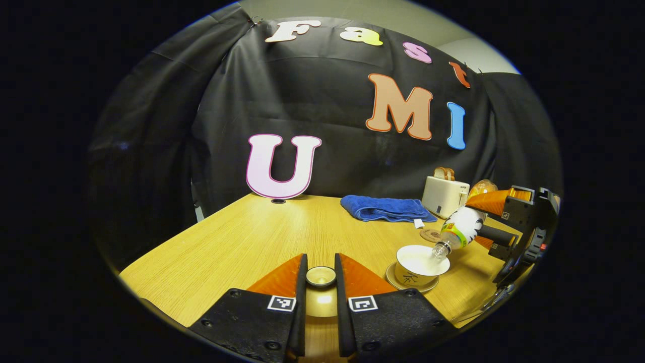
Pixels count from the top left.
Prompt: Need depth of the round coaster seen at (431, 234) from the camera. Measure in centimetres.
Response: 35.1 cm.

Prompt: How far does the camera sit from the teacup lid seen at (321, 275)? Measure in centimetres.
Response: 11.1 cm.

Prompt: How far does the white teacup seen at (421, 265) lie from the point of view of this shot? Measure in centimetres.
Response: 15.1 cm.

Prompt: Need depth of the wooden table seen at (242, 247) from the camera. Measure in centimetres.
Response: 25.4 cm.

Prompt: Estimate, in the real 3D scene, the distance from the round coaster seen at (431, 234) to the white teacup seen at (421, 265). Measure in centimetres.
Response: 27.1 cm.

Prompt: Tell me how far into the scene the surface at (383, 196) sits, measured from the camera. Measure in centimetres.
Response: 70.7 cm.

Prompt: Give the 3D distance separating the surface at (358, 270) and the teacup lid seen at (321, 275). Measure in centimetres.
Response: 3.0 cm.

